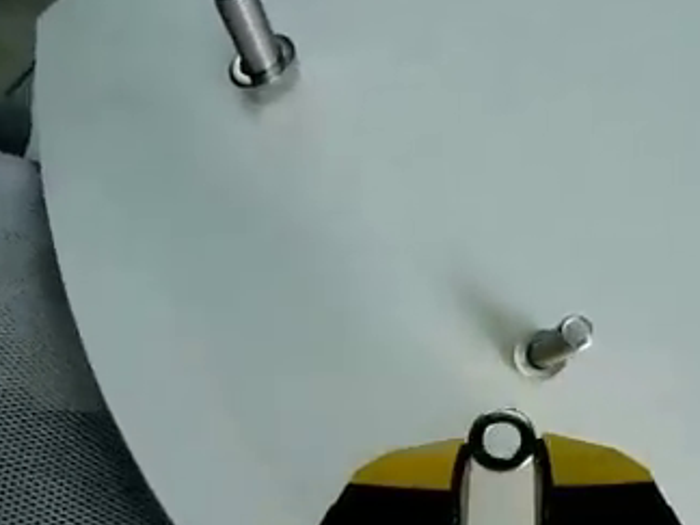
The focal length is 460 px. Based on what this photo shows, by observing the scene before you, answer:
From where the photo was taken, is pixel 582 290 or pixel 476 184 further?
pixel 476 184

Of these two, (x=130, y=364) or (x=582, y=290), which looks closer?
(x=582, y=290)

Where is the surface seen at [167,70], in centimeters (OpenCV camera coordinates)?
(-12.3, -11.5, 25.7)

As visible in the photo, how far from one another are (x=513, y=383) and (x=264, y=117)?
17.2 centimetres

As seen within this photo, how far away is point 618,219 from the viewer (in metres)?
0.171

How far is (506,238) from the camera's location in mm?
179

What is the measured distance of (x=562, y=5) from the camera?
0.214 metres

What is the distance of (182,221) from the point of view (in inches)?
8.51

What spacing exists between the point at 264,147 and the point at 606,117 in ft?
0.550

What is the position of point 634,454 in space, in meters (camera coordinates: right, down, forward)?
(0.105, 0.078, 0.142)

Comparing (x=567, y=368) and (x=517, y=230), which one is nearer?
(x=567, y=368)

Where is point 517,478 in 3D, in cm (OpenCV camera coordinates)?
(5.8, 8.3, 15.1)

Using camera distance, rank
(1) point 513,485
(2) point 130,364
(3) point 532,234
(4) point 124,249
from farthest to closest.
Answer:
(4) point 124,249 → (2) point 130,364 → (3) point 532,234 → (1) point 513,485

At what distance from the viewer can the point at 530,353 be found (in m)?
0.159

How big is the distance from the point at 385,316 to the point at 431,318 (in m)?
0.018

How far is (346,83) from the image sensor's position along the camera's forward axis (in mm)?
221

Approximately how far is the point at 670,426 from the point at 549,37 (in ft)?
0.669

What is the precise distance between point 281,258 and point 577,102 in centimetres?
15.7

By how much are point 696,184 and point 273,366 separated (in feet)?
0.683

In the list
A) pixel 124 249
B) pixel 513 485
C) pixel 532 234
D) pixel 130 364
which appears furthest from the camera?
pixel 124 249

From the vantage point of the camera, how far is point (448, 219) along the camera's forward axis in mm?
187

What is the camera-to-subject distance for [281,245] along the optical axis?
20.0 cm

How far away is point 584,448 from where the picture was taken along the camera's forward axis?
8.8 centimetres
